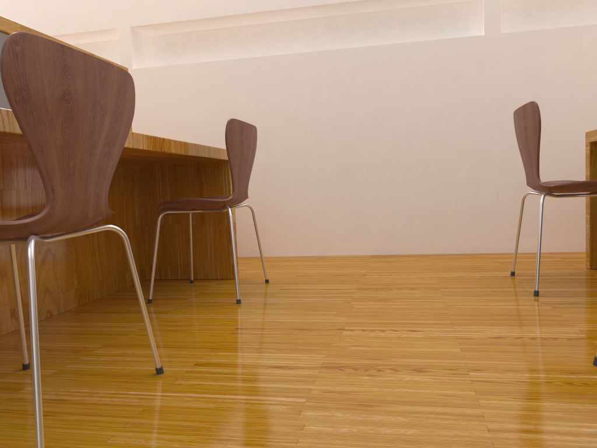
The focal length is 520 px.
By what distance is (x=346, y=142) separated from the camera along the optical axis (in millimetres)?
3037

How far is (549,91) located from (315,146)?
1.31 meters

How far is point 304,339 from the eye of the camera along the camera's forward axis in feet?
4.71

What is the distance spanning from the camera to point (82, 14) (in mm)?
3305

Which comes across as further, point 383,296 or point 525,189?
point 525,189

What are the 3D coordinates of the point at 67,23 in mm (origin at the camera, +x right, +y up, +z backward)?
(-1490, 1291, -3332)

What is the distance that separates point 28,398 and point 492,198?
251 cm

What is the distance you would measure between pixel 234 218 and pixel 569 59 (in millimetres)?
1977

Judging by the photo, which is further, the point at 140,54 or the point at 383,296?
the point at 140,54

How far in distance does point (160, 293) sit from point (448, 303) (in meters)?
1.17

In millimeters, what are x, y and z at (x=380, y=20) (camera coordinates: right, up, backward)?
(500, 1243, -3153)

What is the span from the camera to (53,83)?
2.87 ft

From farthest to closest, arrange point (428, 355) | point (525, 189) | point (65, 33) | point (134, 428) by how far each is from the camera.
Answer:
point (65, 33) → point (525, 189) → point (428, 355) → point (134, 428)

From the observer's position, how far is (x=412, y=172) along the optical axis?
2.98 meters

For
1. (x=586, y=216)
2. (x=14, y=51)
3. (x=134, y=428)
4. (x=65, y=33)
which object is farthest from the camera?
(x=65, y=33)

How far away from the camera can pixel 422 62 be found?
2917 mm

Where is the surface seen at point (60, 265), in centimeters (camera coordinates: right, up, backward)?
(-87, -15, -189)

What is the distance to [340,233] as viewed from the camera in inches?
122

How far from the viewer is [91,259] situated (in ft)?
6.83

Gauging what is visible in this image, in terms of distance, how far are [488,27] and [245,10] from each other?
1394mm

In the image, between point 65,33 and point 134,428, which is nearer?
point 134,428

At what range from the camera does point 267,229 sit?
318cm

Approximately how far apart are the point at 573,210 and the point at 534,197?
21cm
